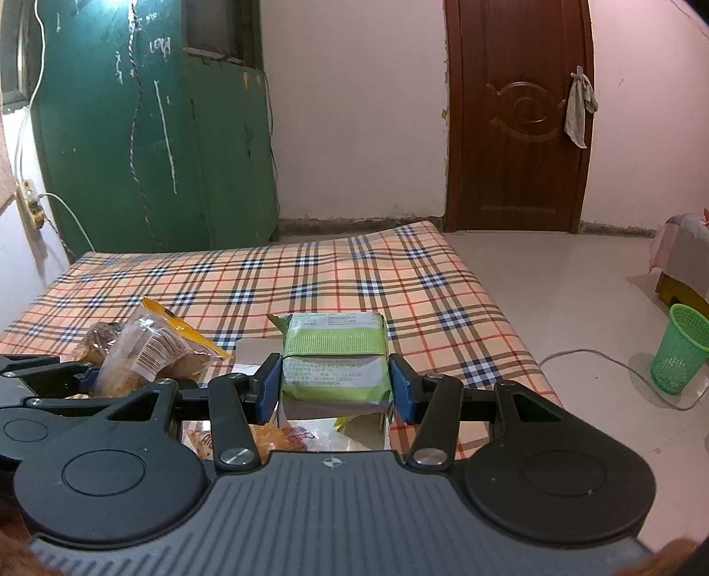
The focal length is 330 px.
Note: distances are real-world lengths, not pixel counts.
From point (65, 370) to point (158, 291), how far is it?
40.2cm

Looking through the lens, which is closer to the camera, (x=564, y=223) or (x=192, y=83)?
(x=192, y=83)

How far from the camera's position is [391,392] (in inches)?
4.73

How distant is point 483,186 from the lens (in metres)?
1.540

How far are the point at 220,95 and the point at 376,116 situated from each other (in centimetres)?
81.0

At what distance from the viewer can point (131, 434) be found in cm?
5.5

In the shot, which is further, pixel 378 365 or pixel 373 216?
pixel 373 216

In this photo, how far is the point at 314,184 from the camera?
1.561 metres

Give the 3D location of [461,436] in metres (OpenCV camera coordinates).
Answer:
(0.116, 0.143, 0.261)

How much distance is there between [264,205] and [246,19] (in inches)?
34.37

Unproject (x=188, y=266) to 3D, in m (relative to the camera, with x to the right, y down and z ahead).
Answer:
(-0.280, -0.026, 0.587)

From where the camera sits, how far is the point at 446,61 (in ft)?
4.041

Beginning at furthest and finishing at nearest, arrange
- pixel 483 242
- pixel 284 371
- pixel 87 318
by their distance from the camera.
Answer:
pixel 483 242
pixel 87 318
pixel 284 371

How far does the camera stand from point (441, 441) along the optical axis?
0.061m

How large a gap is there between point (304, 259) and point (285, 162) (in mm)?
1068

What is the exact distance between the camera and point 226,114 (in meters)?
0.873

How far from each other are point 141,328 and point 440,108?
1.579 metres

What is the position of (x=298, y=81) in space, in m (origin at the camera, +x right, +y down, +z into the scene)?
(-0.168, -0.894, 1.292)

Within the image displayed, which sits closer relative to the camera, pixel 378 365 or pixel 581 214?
pixel 378 365

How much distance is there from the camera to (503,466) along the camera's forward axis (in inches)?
1.93

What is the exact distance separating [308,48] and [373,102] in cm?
39.6

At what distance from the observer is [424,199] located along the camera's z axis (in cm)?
159.8

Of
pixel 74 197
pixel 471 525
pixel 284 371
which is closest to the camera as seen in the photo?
pixel 471 525
